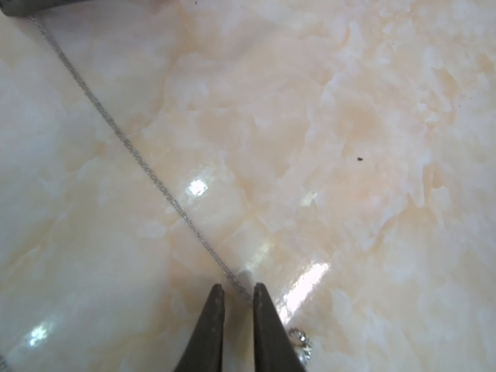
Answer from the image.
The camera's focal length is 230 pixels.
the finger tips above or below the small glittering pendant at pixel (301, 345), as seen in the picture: Above.
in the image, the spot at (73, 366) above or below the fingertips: Below.
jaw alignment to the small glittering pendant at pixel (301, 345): Right: 27 mm, down: 22 mm.
